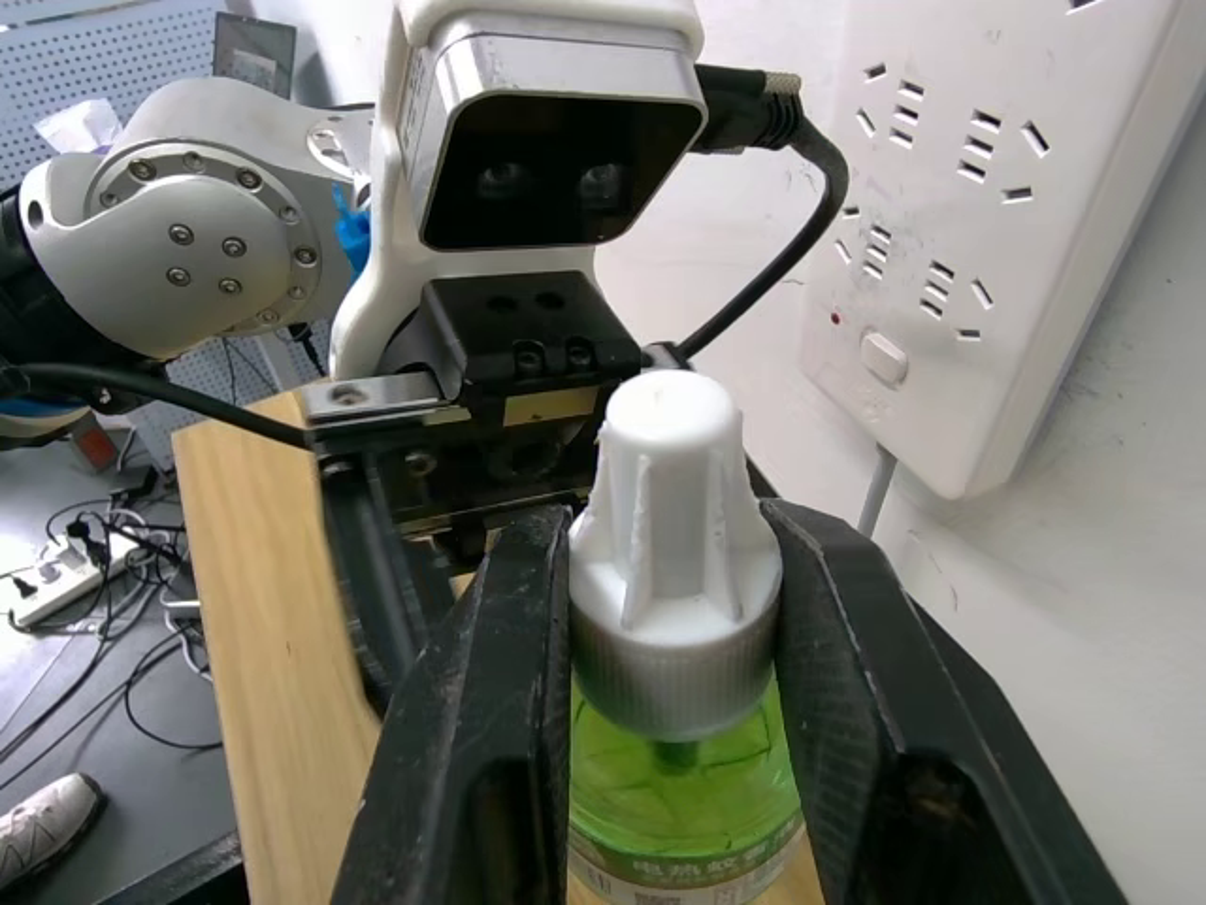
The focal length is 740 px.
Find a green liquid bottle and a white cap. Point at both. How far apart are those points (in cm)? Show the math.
Green liquid bottle: at (675, 821), depth ≈ 9.5 cm
White cap: at (675, 566), depth ≈ 7.9 cm
Offset across the image ≈ 3.6 cm
Depth offset = 9.5 − 7.9 = 1.6 cm
Total distance = √(offset across the image² + depth offset²) = √(3.6² + 1.6²) = 3.9 cm
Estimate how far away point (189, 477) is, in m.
0.504
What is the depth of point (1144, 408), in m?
0.190
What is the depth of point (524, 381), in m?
0.138
